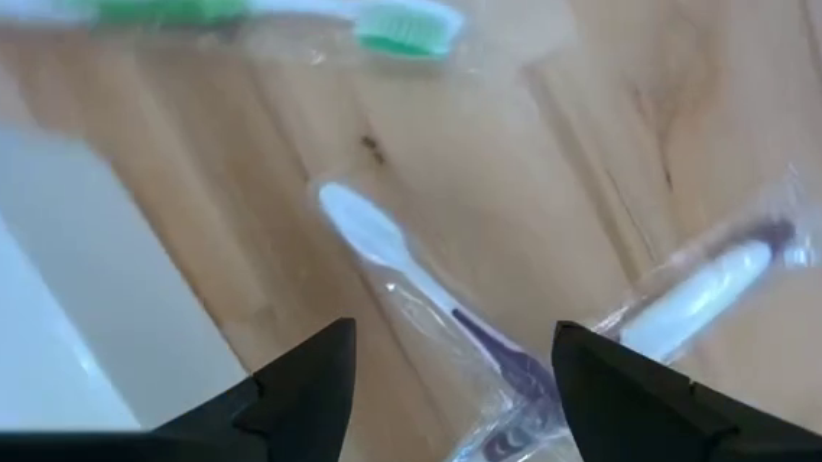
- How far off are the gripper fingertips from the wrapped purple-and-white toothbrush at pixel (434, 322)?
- I estimate 0.050 metres.
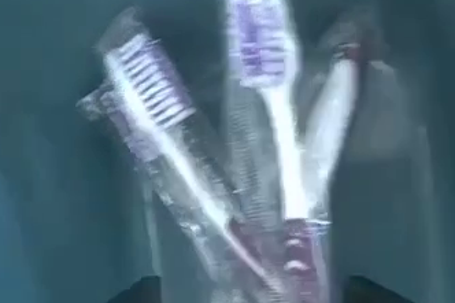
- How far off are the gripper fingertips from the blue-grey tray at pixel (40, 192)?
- I estimate 0.078 metres.
